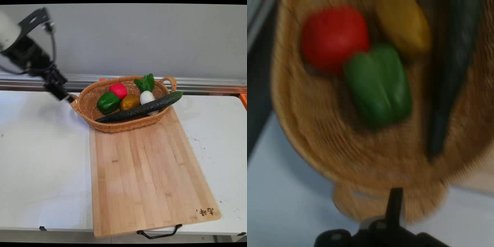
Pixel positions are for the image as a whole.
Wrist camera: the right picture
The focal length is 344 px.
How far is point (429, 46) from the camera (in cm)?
40.4
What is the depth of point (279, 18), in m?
0.379
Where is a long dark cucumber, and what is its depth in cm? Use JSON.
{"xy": [453, 68], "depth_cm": 37.4}
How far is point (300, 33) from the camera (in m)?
0.398
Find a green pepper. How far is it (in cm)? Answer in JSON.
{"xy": [378, 85], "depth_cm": 36.8}
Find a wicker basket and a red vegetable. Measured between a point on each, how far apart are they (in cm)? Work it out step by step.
Wicker basket: at (319, 154), depth ≈ 37.9 cm
Red vegetable: at (333, 37), depth ≈ 37.4 cm
Difference across the image ≈ 12.8 cm
Depth difference = 37.9 - 37.4 = 0.5 cm
Straight-line distance = sqrt(difference across the image^2 + depth difference^2) = sqrt(12.8^2 + 0.5^2) = 12.8 cm
